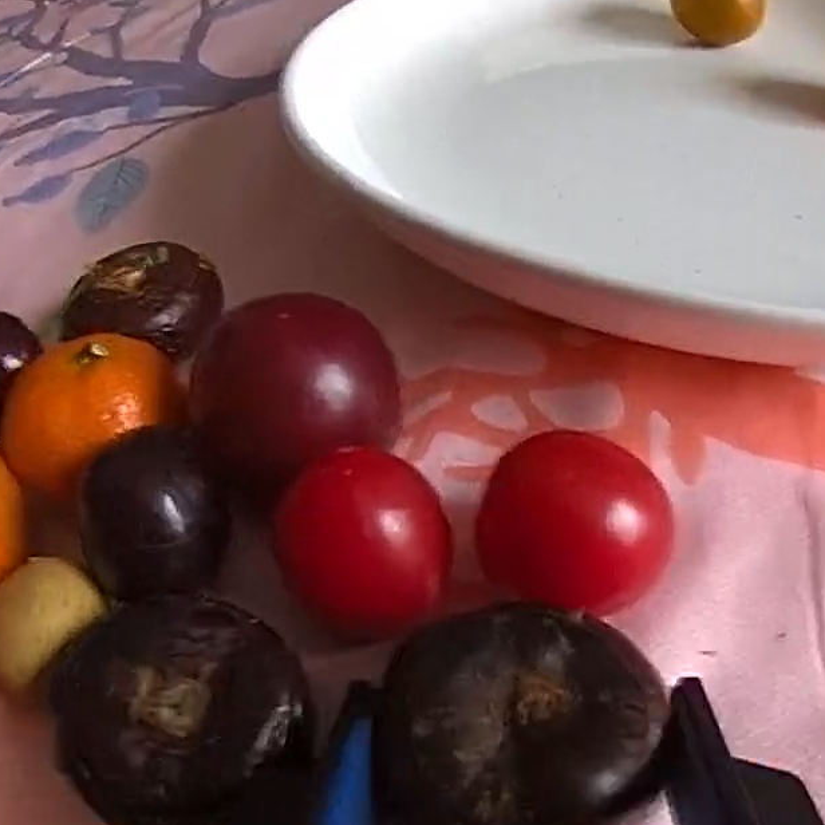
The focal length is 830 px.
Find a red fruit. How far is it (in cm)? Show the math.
Pixel: (359, 525)
Opposite edges: (288, 582), (441, 506)
Size in the image = sqrt((441 - 288)**2 + (582 - 506)**2) = 171 px
True size ~ 2.6 cm
Distance from the camera = focal length * true size / size in the image = 830 * 2.6 / 171 = 12.6 cm
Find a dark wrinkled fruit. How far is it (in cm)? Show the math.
Pixel: (524, 719)
Opposite edges: (375, 740), (658, 740)
Size in the image = 658 - 375 = 283 px
True size ~ 3.8 cm
Distance from the camera = focal length * true size / size in the image = 830 * 3.8 / 283 = 11.1 cm
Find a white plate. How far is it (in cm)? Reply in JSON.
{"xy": [524, 114], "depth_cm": 23.6}
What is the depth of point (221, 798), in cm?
10.1
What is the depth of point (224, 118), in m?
0.254
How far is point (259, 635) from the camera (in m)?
0.117
